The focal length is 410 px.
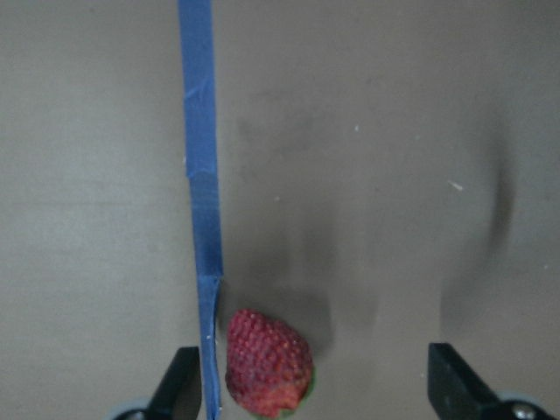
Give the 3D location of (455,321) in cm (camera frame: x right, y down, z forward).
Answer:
(6.9, 4.4, 16.2)

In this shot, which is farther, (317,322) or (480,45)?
(317,322)

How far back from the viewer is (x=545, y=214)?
149 millimetres

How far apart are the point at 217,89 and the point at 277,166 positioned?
3.2cm

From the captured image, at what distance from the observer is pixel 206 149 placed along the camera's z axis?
0.451ft

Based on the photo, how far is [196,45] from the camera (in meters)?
0.127

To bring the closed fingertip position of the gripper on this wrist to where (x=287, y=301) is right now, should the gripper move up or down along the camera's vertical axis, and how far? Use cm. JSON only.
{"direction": "up", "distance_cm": 2.3}

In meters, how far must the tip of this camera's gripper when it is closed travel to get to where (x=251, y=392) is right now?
0.031

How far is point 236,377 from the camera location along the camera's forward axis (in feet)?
0.466

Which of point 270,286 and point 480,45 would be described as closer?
point 480,45

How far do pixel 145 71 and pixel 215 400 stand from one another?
0.432 ft

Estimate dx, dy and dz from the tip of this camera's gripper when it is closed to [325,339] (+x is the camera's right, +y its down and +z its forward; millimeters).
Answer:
(5, -7, 2)

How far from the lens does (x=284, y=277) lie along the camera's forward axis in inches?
6.05

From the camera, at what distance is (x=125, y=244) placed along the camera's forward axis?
14.7cm

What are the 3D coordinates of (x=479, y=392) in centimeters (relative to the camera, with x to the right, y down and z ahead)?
(5.5, 5.1, 11.3)

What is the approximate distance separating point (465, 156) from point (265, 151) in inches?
2.72

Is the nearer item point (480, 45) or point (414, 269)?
point (480, 45)

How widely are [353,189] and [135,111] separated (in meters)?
0.078

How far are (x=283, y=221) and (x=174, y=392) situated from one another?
65 millimetres

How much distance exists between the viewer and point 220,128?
0.135 meters

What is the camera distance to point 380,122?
0.448ft

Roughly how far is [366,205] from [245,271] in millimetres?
51

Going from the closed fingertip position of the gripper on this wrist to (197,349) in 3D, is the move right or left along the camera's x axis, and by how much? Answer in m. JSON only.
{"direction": "left", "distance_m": 0.042}

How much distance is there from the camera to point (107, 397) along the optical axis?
168mm

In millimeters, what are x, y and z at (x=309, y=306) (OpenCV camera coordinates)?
(11, 37, 158)
